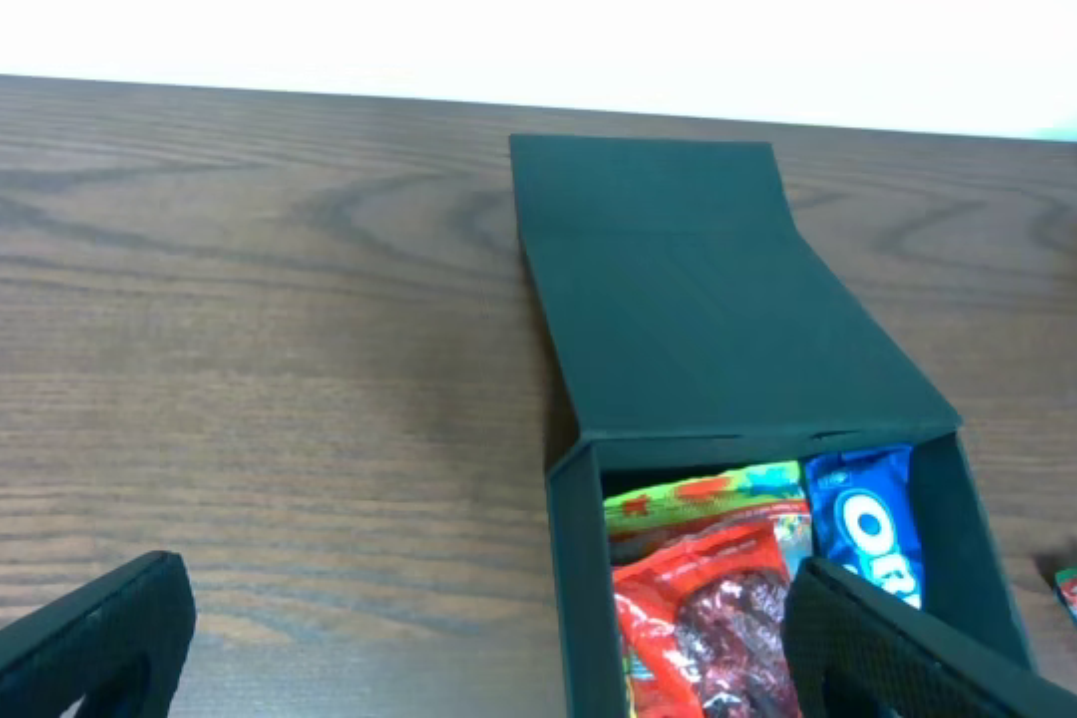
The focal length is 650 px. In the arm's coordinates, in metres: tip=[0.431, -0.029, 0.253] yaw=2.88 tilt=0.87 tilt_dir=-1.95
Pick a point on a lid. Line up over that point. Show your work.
Lid: at (720, 346)
Going straight down, the gripper lands at: (407, 624)
Offset right in the image ≈ 0.161 m
Offset up in the image ≈ 0.142 m
Image right, in the arm's axes = (cos(yaw), sin(yaw)) = (cos(2.88), sin(2.88)) = (-0.966, 0.259)
Image up, in the arm's axes = (-sin(yaw), cos(yaw)) = (-0.259, -0.966)
Move = offset right · image right + offset up · image up = 0.161 · (-0.966, 0.259) + 0.142 · (-0.259, -0.966) = (-0.192, -0.095) m
New position = tip + move = (0.431, -0.029) + (-0.192, -0.095) = (0.239, -0.124) m
Length of the move = √((-0.192)² + (-0.095)²) = 0.214 m
Lined up before the move (within 0.02 m)? 0.214 ≥ 0.02, so no
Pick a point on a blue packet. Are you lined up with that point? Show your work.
Blue packet: at (858, 479)
Going straight down, the gripper lands at: (407, 624)
Offset right in the image ≈ 0.233 m
Offset up in the image ≈ 0.073 m
Image right, in the arm's axes = (cos(yaw), sin(yaw)) = (cos(2.88), sin(2.88)) = (-0.966, 0.259)
Image up, in the arm's axes = (-sin(yaw), cos(yaw)) = (-0.259, -0.966)
Move = offset right · image right + offset up · image up = 0.233 · (-0.966, 0.259) + 0.073 · (-0.259, -0.966) = (-0.244, -0.010) m
New position = tip + move = (0.431, -0.029) + (-0.244, -0.010) = (0.187, -0.039) m
Length of the move = √((-0.244)² + (-0.010)²) = 0.244 m
Lined up (within 0.02 m)? 0.244 ≥ 0.02, so no
